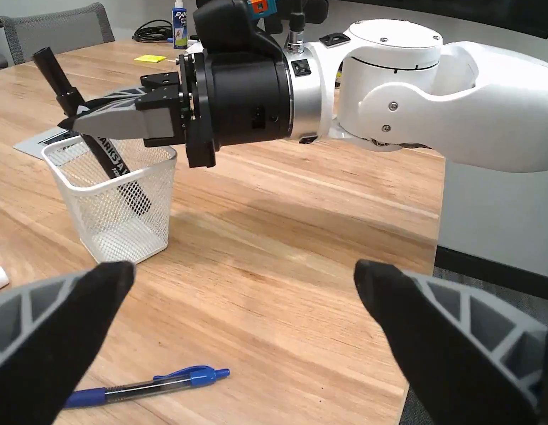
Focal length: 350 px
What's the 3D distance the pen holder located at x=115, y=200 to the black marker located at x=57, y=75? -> 10.3 centimetres
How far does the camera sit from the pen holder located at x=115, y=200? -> 26.1 centimetres
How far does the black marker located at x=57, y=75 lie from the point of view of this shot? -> 22.1 centimetres
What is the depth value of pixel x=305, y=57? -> 24.4 centimetres
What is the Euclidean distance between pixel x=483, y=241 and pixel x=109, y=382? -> 146.3 centimetres
